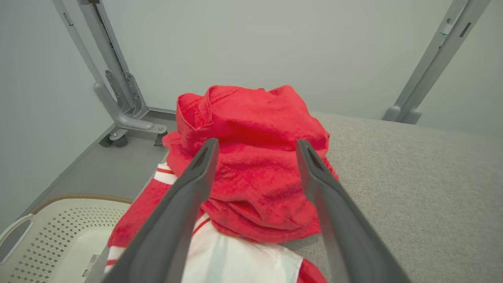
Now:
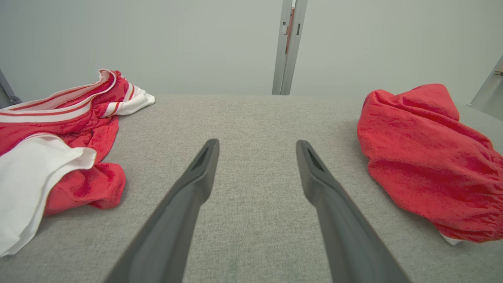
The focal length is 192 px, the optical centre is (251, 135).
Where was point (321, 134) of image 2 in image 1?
out of view
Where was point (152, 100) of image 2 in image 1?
hidden
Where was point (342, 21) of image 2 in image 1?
out of view
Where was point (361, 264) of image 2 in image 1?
on the gripper
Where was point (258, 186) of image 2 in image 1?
out of view
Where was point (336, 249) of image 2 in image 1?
on the gripper
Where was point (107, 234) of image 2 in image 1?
out of view
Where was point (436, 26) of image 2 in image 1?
out of view
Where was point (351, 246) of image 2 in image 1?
on the gripper
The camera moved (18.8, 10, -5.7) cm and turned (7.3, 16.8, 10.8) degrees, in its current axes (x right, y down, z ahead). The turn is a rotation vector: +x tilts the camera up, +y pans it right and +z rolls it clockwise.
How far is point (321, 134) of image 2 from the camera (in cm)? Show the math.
In image 1: out of view, so can't triangulate
Estimated depth ≈ 31.1 cm
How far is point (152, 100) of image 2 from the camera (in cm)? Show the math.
In image 1: hidden, so can't triangulate
Estimated depth ≈ 38.5 cm
